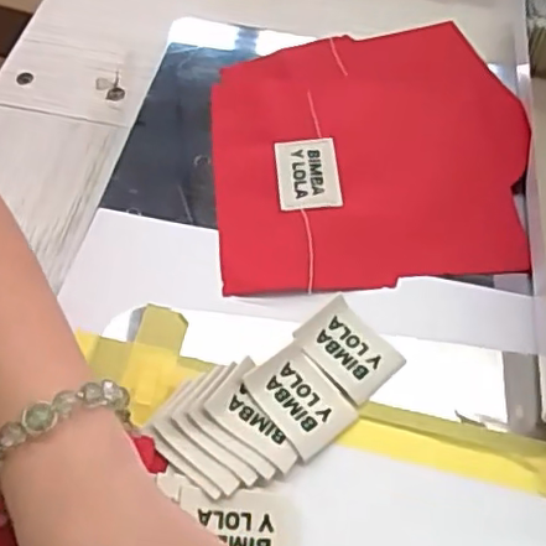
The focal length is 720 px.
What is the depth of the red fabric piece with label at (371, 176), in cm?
43.5
